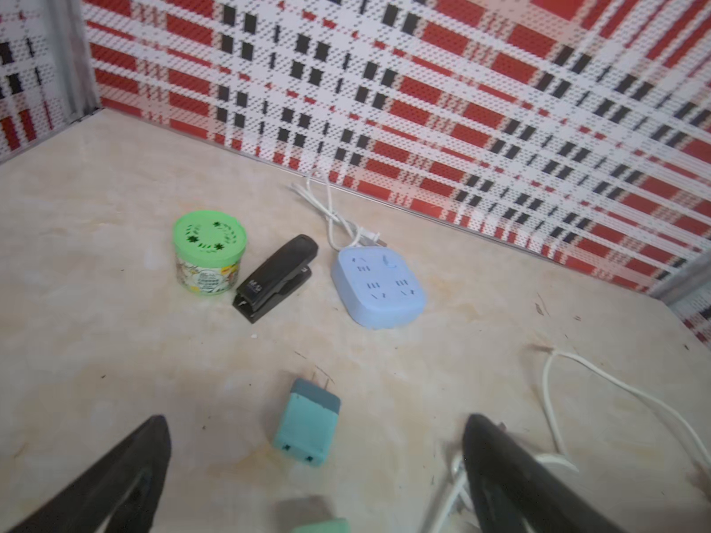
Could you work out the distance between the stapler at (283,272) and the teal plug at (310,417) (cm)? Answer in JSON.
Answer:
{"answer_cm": 12.6}
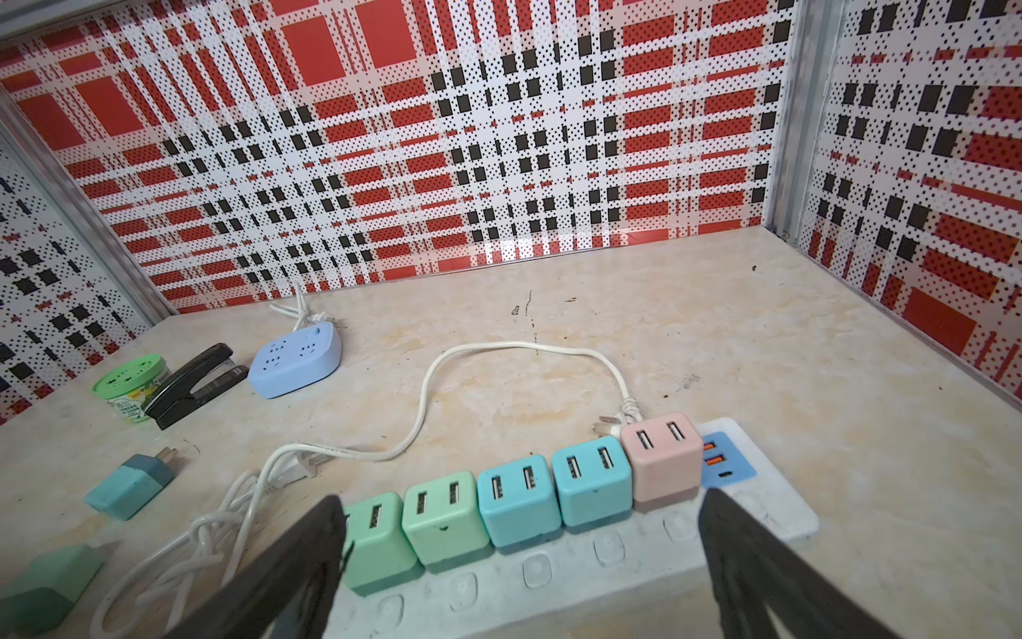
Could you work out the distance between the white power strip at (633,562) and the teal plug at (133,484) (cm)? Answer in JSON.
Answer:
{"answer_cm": 43.2}
